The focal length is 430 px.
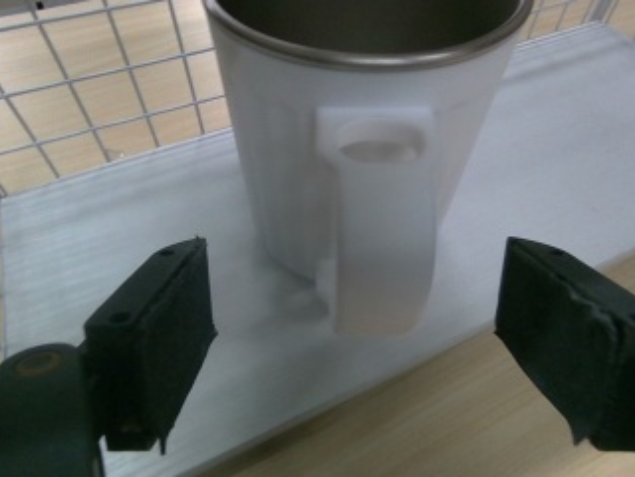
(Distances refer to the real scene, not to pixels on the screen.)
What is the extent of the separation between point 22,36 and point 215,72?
0.504ft

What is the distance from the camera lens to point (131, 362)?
0.065m

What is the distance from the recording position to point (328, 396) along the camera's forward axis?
0.150 meters

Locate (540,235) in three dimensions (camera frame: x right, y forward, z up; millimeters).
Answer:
(101, 195, 1)

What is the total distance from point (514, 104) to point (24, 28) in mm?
346

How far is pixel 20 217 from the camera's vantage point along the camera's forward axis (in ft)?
0.638

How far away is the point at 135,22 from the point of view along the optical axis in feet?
1.044

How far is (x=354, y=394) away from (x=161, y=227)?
0.110m

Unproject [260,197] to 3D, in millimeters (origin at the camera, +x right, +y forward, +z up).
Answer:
(-19, 145, 14)

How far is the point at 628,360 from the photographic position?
6.6 centimetres

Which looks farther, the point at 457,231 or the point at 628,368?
the point at 457,231

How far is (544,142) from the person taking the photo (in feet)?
0.769

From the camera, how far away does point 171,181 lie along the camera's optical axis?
20.9 centimetres

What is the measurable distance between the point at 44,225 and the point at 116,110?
97 millimetres

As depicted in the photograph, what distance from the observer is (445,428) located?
0.517ft

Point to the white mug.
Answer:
(358, 167)

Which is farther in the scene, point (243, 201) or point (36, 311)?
point (243, 201)

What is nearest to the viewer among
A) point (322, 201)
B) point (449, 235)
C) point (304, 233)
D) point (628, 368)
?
point (628, 368)
